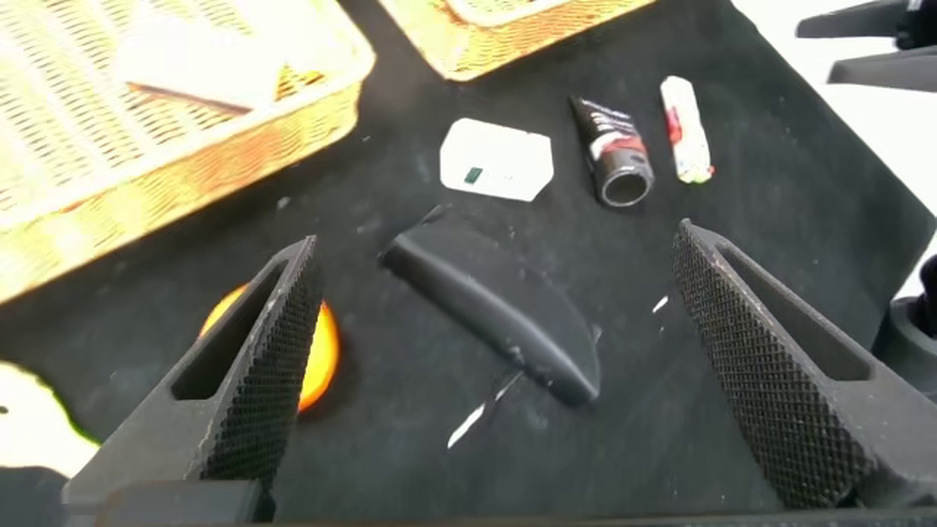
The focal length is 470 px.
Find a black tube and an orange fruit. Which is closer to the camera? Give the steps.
Black tube: at (617, 152), depth ≈ 41.6 cm
Orange fruit: at (324, 350), depth ≈ 26.0 cm
Compare the depths: 26.0 < 41.6
Closer to the camera: orange fruit
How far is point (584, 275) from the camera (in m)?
0.399
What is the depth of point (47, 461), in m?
0.234
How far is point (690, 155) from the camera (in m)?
0.484
